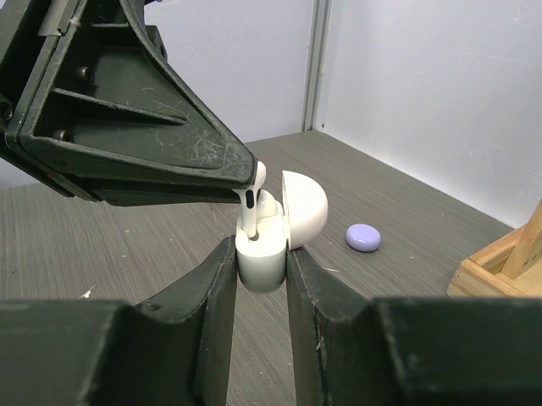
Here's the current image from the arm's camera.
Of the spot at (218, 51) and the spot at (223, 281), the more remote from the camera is the spot at (218, 51).
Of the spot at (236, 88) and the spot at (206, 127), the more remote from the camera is the spot at (236, 88).
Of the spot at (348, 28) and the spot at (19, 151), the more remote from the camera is the spot at (348, 28).
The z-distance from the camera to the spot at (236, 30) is 69.6 cm.
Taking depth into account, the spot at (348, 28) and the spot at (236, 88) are 28.6 cm apart.
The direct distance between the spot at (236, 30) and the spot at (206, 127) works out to 66.2 cm.
